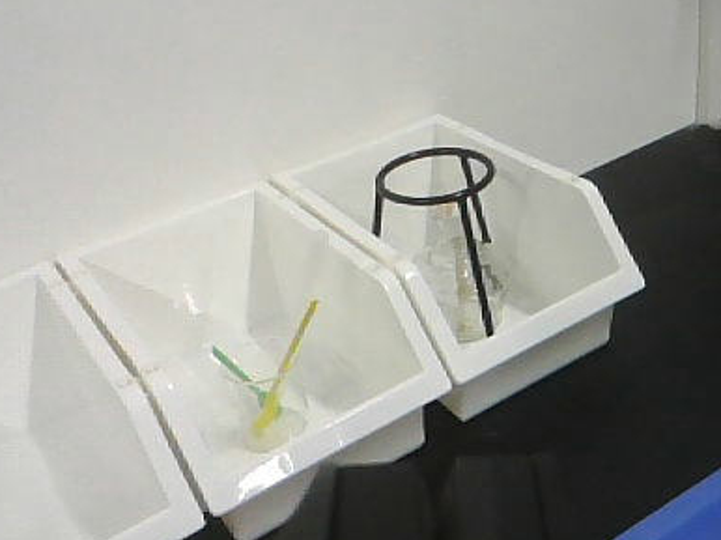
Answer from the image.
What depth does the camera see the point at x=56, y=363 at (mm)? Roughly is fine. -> 624 mm
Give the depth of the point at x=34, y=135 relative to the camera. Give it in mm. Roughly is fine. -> 602 mm
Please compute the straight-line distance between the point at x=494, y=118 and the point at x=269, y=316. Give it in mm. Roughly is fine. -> 262 mm
